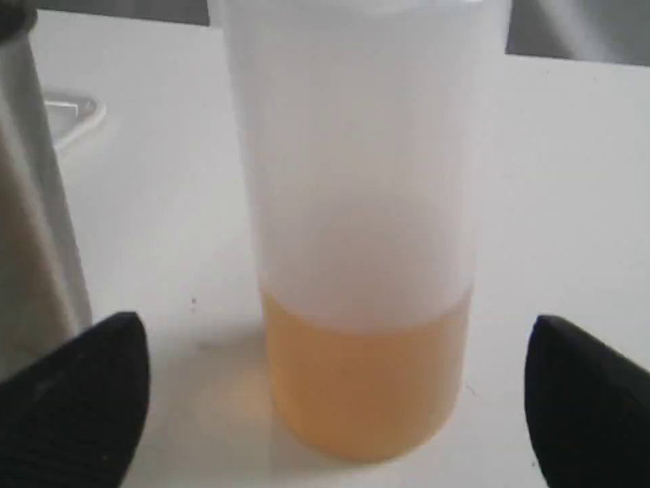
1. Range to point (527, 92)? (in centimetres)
42.6 cm
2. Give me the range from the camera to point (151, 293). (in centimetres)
26.2 cm
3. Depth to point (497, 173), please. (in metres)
0.342 m
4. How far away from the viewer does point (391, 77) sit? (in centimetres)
11.9 cm
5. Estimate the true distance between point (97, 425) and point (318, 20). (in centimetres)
8.2 cm
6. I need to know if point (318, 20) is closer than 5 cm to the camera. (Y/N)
N
